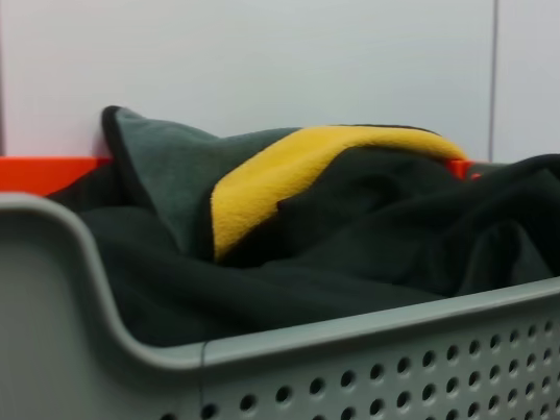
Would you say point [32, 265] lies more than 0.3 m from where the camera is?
nope
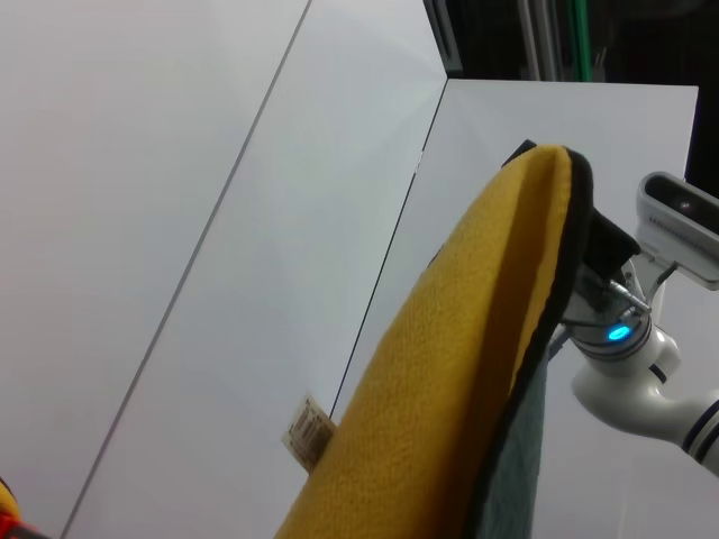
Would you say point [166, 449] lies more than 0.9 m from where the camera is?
nope
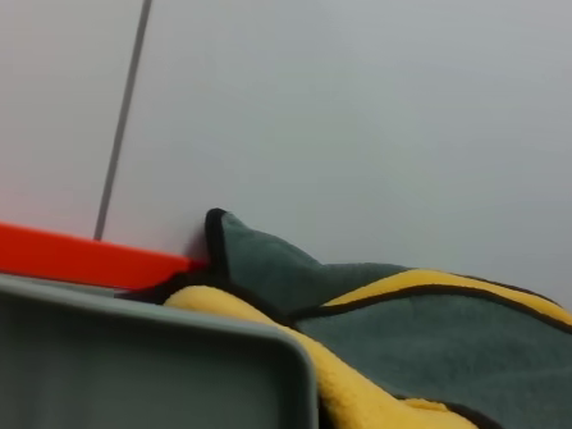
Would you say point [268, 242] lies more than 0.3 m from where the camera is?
yep
